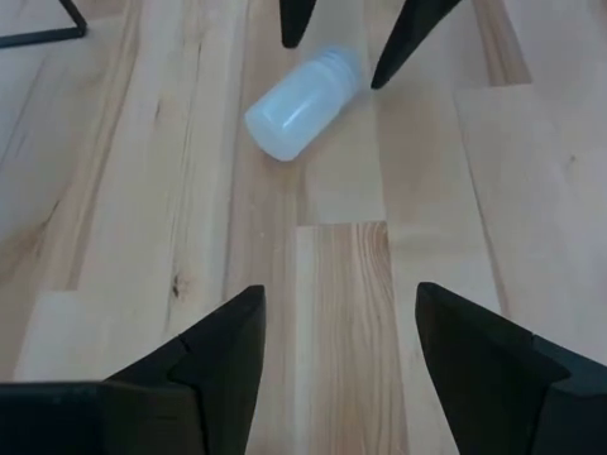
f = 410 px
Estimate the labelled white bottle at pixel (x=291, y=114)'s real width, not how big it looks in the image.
approx. 32 millimetres
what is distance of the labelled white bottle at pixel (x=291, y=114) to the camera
approx. 202 millimetres
